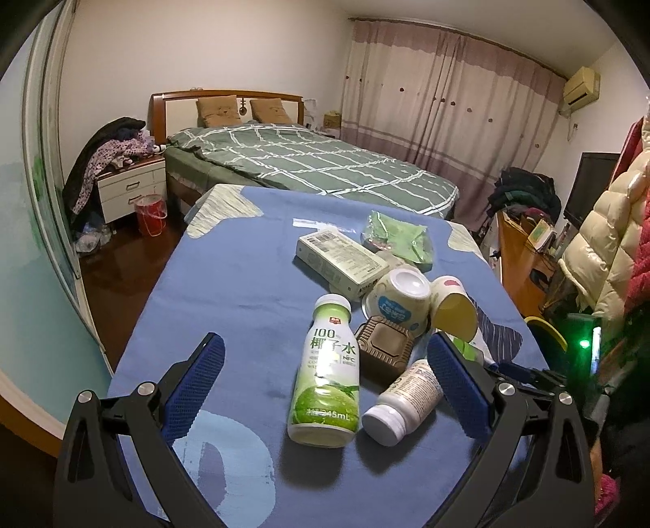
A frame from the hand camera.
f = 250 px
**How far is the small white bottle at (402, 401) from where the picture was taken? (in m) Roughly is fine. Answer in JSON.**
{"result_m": 0.17}

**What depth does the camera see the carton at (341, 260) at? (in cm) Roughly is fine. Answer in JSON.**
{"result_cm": 34}

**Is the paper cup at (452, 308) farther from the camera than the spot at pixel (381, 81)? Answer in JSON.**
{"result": false}

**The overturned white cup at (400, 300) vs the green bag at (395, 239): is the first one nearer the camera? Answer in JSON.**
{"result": true}

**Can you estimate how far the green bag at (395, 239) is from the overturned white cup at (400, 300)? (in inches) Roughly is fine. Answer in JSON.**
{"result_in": 8}

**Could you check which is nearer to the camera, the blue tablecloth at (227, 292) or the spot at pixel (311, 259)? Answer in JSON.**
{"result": "blue tablecloth at (227, 292)"}

